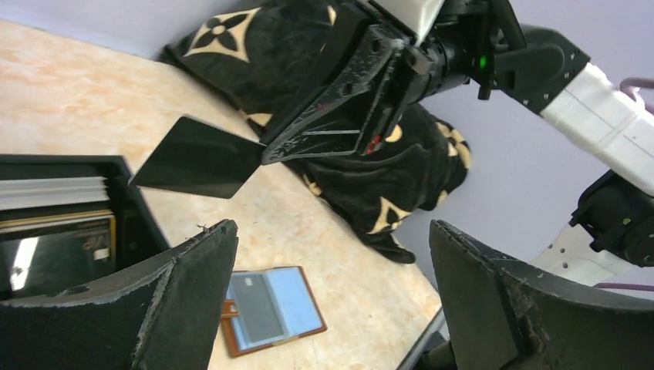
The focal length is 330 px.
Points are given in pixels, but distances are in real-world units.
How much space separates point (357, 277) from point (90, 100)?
1.673ft

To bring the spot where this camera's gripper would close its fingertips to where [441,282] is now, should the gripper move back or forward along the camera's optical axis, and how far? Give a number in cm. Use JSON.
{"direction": "back", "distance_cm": 1.8}

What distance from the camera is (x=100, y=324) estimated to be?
62 millimetres

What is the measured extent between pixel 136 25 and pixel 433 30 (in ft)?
1.93

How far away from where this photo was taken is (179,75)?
26.60 inches

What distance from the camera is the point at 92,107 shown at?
466 millimetres

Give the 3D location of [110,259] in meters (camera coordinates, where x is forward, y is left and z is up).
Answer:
(0.330, 0.222, -0.074)

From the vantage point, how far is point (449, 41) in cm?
27.5

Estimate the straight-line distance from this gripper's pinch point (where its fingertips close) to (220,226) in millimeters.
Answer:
47

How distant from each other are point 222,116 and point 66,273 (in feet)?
1.45

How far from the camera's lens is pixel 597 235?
0.39 metres

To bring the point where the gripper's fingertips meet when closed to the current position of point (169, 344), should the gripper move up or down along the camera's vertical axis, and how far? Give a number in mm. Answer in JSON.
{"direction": "down", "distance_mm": 23}

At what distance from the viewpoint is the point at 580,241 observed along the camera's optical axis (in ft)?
1.30

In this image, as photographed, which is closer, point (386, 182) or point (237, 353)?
point (237, 353)

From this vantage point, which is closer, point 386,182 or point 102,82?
point 102,82

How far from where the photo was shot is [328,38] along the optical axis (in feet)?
0.75

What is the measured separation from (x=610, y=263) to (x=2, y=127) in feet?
2.29

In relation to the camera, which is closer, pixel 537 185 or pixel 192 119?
pixel 192 119

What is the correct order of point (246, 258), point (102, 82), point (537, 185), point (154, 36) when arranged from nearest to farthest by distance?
point (246, 258)
point (102, 82)
point (154, 36)
point (537, 185)

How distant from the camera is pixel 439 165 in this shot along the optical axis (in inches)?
28.57

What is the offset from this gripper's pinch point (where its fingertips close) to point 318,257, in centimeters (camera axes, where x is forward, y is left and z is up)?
(43.0, 2.3, -10.7)

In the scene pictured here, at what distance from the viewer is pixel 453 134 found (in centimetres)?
80.8

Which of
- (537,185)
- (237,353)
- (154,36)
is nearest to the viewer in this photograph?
(237,353)

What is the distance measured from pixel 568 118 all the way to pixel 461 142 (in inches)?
20.42

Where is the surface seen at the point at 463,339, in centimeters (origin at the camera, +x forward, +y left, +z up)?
(11.0, -4.4, -5.1)

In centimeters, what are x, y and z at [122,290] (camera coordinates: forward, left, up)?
(7.3, 4.7, -2.3)

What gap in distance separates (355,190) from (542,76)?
44.9 centimetres
